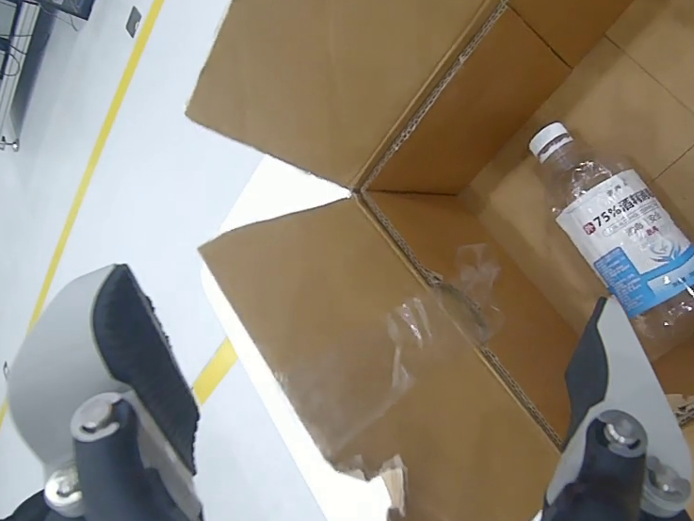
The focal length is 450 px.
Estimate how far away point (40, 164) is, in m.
2.68
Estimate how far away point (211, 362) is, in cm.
169.7
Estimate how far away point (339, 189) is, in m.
0.56
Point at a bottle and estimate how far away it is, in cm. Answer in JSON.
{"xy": [637, 245], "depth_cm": 31.1}
